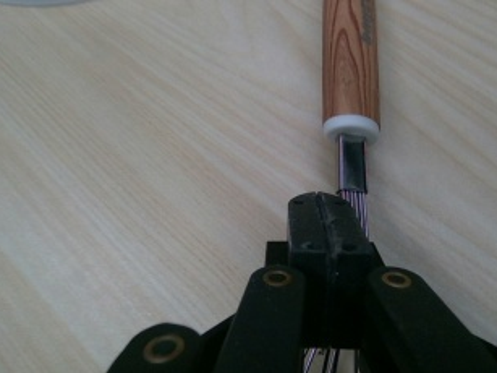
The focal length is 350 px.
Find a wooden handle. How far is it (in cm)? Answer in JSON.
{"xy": [348, 21], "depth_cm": 13.0}
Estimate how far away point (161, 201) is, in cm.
13.9
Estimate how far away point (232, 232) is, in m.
0.13
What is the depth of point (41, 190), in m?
0.14
